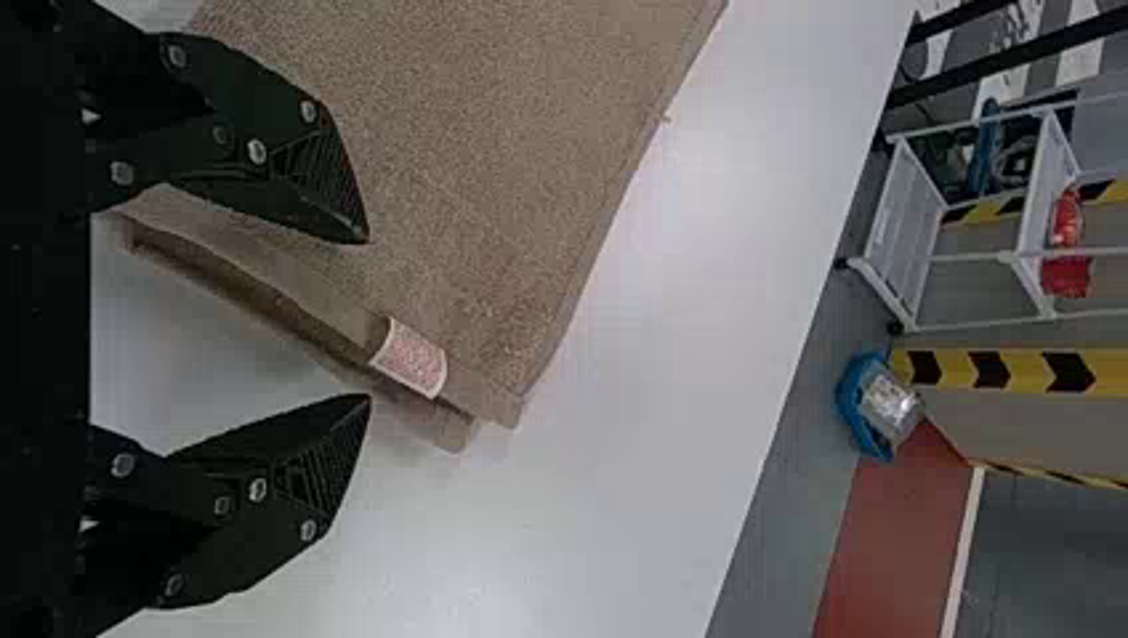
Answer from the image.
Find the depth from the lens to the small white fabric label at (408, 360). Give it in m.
0.197 m

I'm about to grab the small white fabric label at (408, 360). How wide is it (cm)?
1.6 cm

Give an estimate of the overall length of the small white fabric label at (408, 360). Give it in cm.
2.4 cm

